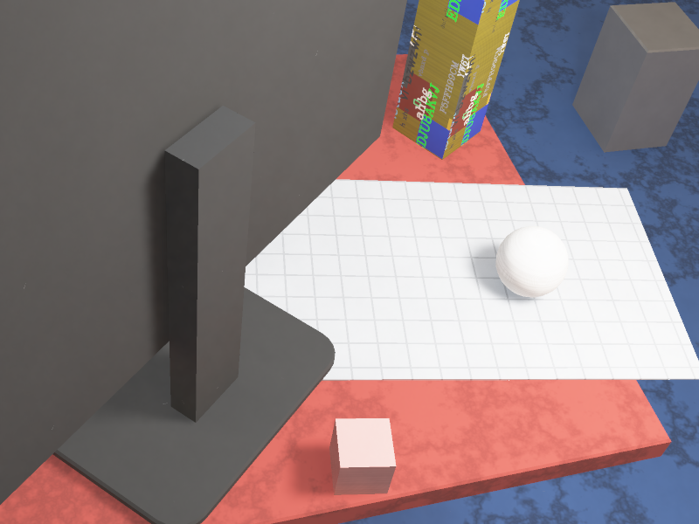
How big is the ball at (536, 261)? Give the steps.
Real size ≈ 6.4 cm
Edges: (496, 261), (568, 261)
Apparent size = 568 - 496 = 72 px
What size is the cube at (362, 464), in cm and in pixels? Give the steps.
Real size ≈ 5.8 cm
Edges: (361, 419), (363, 494)
Apparent size = sqrt((363 - 361)^2 + (494 - 419)^2) = 75 px
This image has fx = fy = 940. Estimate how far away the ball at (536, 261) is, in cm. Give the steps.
Distance = focal length * real size / apparent size = 940 * 6.4 / 72 = 83.6 cm
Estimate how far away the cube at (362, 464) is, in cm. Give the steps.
Distance = focal length * real size / apparent size = 940 * 5.8 / 75 = 72.7 cm
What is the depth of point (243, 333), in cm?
80.1
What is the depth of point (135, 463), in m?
0.71
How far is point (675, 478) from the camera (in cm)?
170.1
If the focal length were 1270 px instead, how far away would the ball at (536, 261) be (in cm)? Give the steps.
Distance = focal length * real size / apparent size = 1270 * 6.4 / 72 = 112.9 cm
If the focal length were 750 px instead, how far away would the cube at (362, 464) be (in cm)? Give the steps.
Distance = focal length * real size / apparent size = 750 * 5.8 / 75 = 58.0 cm
